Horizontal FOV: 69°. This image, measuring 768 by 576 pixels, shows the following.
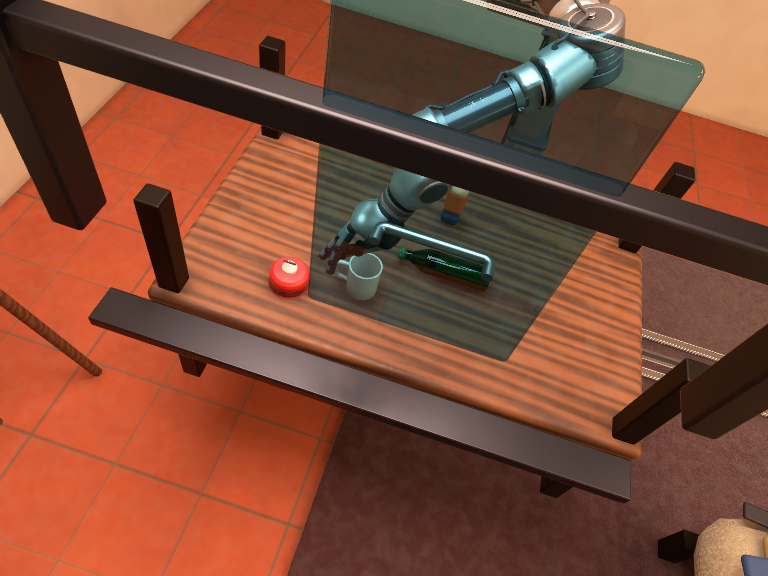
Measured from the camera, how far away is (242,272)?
1.373 metres

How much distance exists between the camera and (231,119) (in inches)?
113.76

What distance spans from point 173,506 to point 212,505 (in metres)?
0.120

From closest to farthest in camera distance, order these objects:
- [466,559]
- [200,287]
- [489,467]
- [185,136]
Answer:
[200,287]
[466,559]
[489,467]
[185,136]

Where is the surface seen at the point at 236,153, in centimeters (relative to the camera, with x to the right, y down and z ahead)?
(-72.3, -66.0, 275.1)

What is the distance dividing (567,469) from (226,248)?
0.942 metres

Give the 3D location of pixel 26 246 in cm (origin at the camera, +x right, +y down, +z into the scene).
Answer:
(-144.0, -16.7, 226.1)

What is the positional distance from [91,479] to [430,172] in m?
1.682

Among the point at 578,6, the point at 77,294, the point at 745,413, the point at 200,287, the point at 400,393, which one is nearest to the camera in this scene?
the point at 745,413

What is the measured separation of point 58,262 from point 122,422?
766 millimetres

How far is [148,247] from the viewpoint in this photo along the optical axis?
3.915 ft

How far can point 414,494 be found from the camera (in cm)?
190.3

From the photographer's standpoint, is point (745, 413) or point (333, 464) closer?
point (745, 413)

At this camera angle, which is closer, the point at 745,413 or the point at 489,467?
the point at 745,413

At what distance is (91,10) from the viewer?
250.9 cm

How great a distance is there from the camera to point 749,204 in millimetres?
3140

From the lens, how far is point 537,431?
120.3 centimetres

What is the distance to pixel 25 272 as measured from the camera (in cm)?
219.2

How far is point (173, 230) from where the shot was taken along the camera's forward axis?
1.174 metres

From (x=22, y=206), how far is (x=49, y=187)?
181.5cm

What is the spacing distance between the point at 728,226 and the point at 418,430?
72.3cm

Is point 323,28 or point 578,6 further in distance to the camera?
point 323,28

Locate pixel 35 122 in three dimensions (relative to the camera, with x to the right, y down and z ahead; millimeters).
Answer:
(-477, -227, 768)
